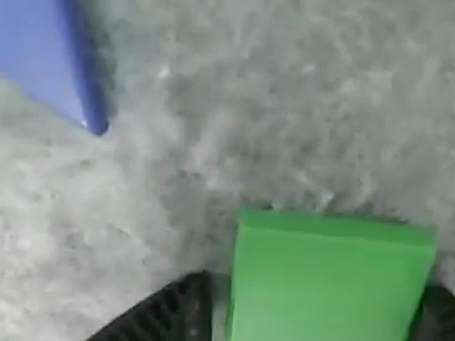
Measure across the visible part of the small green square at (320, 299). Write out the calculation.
Physical span ≈ 3.4 cm
Endpoints: (232, 291), (416, 308)
Span in pixels = √((416 - 232)² + (308 - 291)²) = 185 px
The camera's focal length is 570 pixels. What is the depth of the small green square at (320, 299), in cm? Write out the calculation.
Depth = focal length · physical span / span in pixels = 570 · 3.4 / 185 = 10.5 cm
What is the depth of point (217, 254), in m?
0.114
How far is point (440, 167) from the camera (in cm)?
10.3
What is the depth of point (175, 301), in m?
0.110
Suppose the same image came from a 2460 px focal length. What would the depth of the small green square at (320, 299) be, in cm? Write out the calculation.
Depth = focal length · physical span / span in pixels = 2460 · 3.4 / 185 = 45.2 cm
